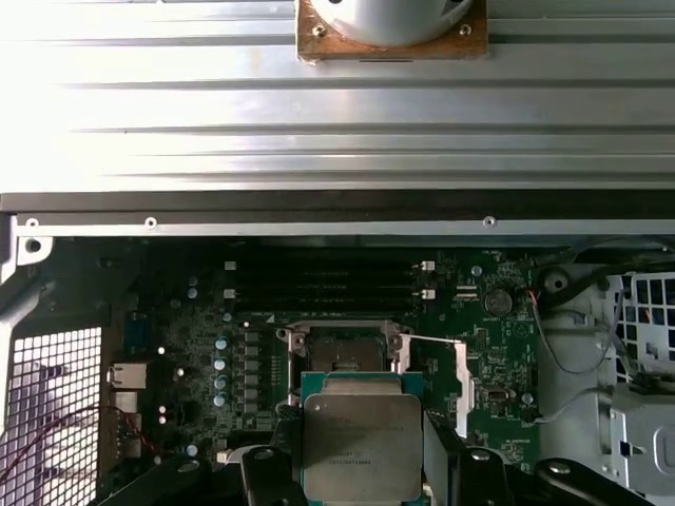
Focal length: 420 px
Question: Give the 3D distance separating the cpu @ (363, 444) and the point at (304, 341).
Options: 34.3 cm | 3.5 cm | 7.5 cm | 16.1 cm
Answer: 16.1 cm

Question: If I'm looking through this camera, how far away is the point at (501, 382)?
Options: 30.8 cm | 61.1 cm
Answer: 30.8 cm

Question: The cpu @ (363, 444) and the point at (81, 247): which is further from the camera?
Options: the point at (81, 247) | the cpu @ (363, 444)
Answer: the point at (81, 247)

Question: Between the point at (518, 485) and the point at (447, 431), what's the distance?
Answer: 2.6 cm.

